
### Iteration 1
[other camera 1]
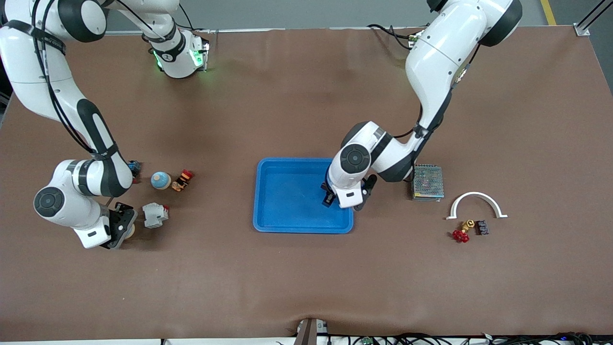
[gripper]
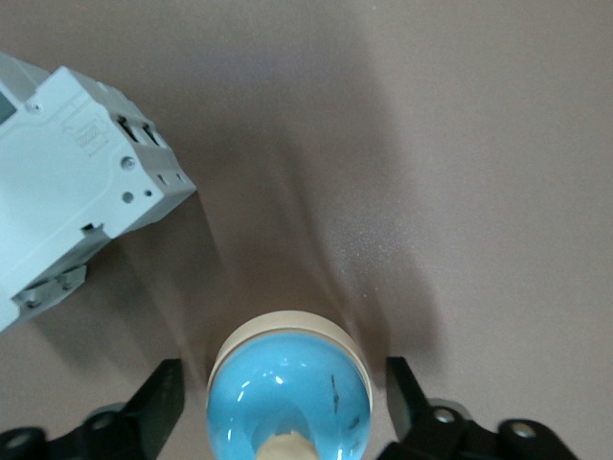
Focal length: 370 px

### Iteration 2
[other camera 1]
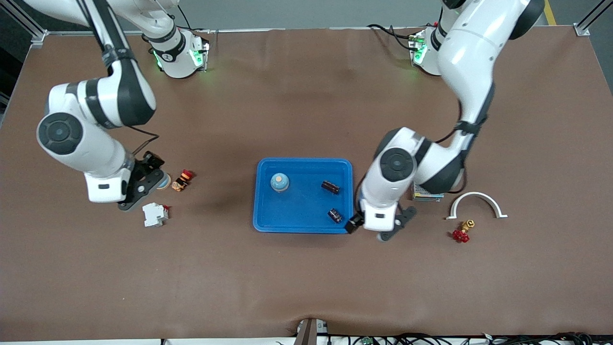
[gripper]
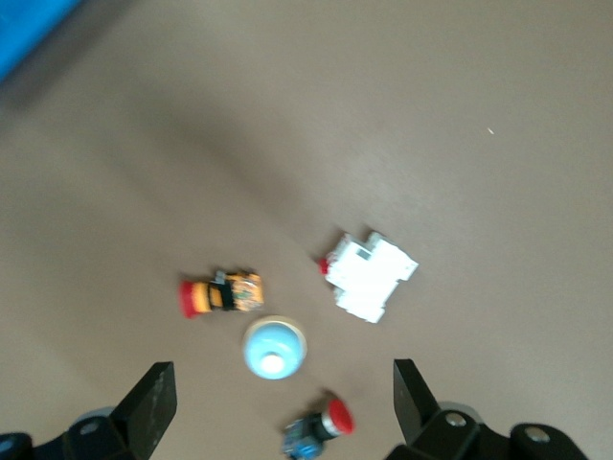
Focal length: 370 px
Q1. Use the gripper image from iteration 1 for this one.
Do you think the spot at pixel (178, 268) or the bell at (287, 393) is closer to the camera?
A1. the bell at (287, 393)

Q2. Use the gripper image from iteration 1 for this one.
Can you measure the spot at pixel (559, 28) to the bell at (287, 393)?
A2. roughly 15.8 cm

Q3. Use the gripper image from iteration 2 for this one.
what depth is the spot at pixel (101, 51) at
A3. roughly 33.3 cm

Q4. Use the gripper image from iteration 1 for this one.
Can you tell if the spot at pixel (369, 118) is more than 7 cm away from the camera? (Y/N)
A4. Y

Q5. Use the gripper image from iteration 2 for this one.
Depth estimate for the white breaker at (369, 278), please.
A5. roughly 35.1 cm

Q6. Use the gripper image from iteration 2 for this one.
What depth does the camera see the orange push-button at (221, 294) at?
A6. roughly 35.9 cm

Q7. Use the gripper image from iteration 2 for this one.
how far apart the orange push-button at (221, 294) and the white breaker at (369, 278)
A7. roughly 14.2 cm

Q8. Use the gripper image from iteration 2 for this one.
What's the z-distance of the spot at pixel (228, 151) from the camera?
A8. roughly 35.5 cm

